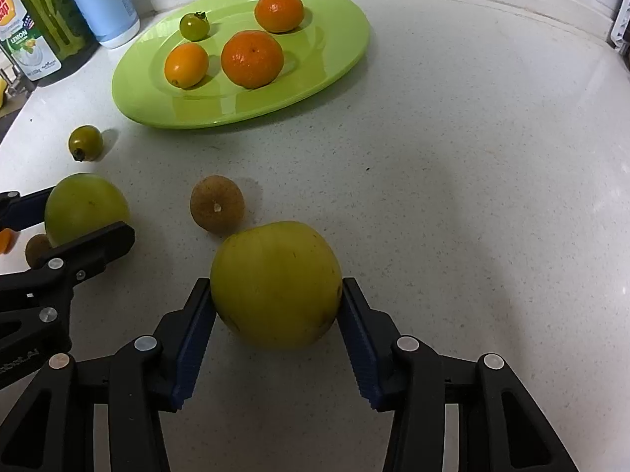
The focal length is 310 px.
- Determine whether the yellow-green apple is wider than 2 centimeters. Answer yes or no.
- Yes.
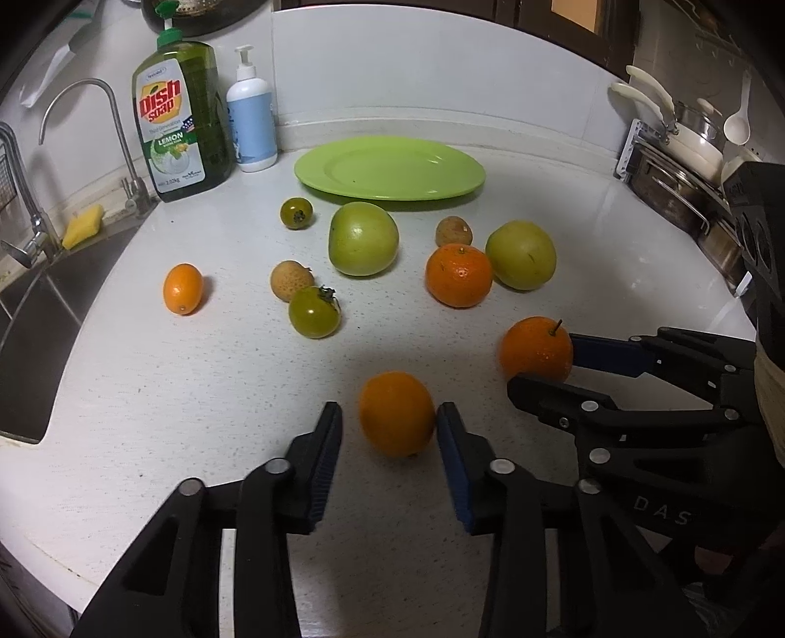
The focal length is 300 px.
- Determine whether the big green tomato is wider than 2.1 centimeters. Answer yes or no.
- Yes.
